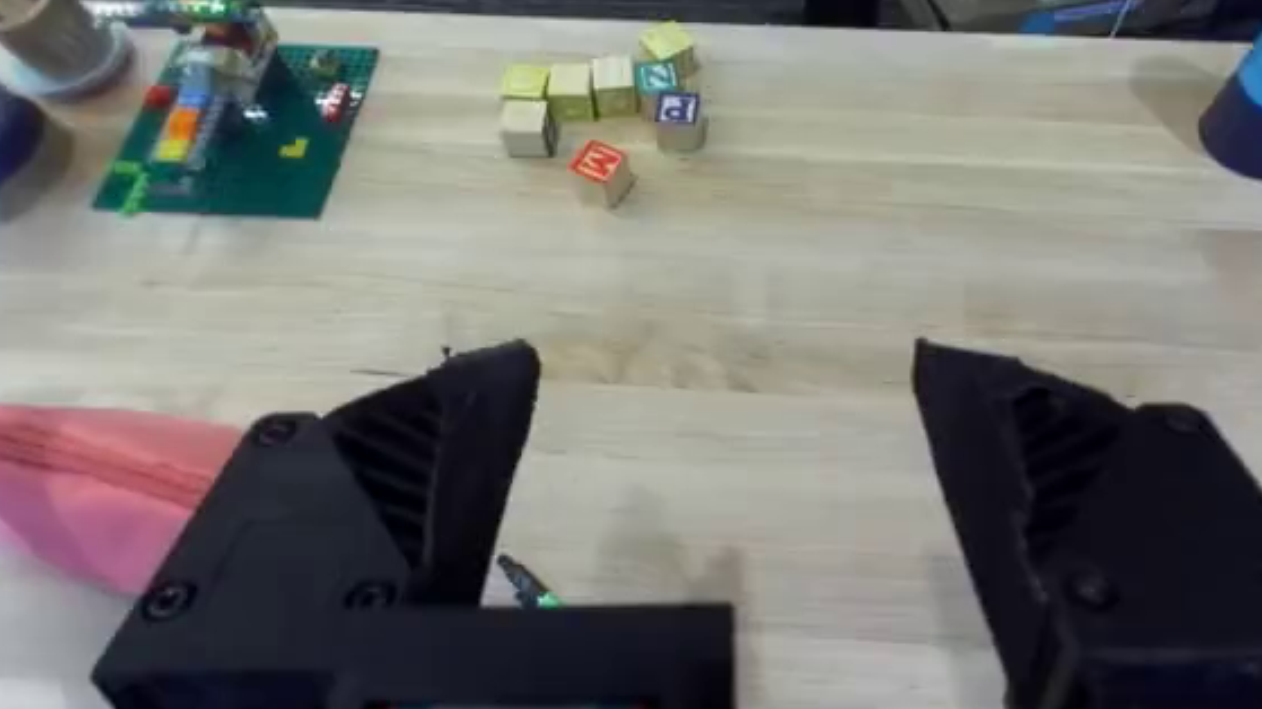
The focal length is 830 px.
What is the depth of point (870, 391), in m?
0.50
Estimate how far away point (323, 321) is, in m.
0.53
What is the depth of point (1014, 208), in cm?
56.7
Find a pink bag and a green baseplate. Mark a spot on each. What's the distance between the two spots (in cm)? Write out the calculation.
Pink bag: pixel (82, 497), depth: about 39.9 cm
Green baseplate: pixel (226, 143), depth: about 59.6 cm
Difference across the image: about 21.5 cm
Depth difference = 59.6 - 39.9 = 19.7 cm
Straight-line distance = sqrt(difference across the image^2 + depth difference^2) = sqrt(21.5^2 + 19.7^2) = 29.2 cm
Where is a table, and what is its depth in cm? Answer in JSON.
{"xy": [938, 199], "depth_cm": 57.2}
